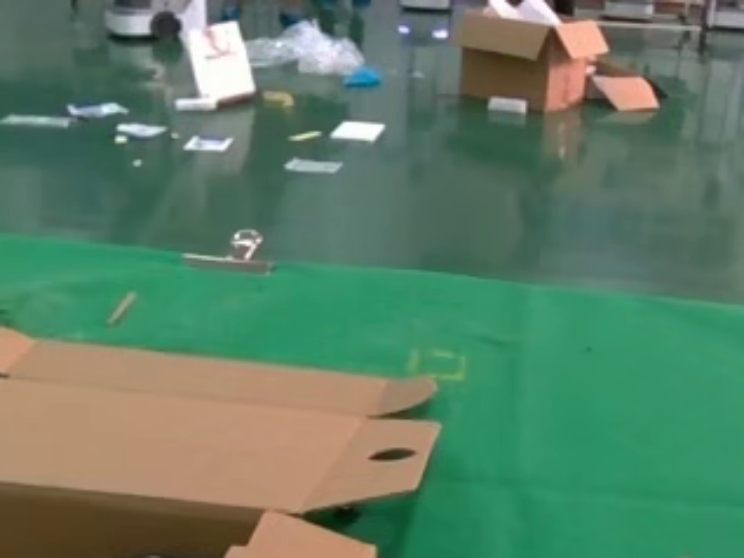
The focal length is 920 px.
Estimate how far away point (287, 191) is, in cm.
310.9
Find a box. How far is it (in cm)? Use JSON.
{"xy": [524, 59], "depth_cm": 408.8}
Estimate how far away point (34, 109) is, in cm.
367.3
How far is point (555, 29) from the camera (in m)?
4.037
